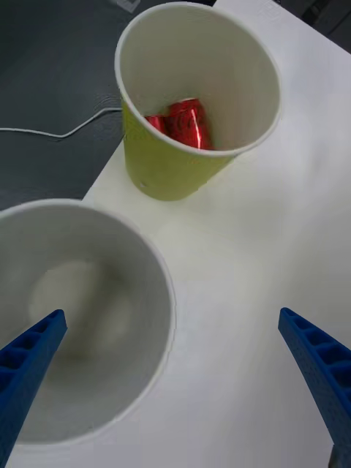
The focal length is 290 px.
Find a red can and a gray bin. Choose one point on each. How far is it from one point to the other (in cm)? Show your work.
Red can: pixel (186, 122), depth ≈ 45.1 cm
Gray bin: pixel (165, 293), depth ≈ 28.9 cm
Gap across the image ≈ 23.8 cm
Depth gap = 45.1 - 28.9 = 16.2 cm
Total distance = sqrt(gap across the image^2 + depth gap^2) = sqrt(23.8^2 + 16.2^2) = 28.8 cm
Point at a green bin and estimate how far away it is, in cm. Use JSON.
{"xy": [165, 171], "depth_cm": 38.2}
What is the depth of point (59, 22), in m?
1.45
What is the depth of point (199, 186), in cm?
46.5
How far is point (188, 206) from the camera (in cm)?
55.7
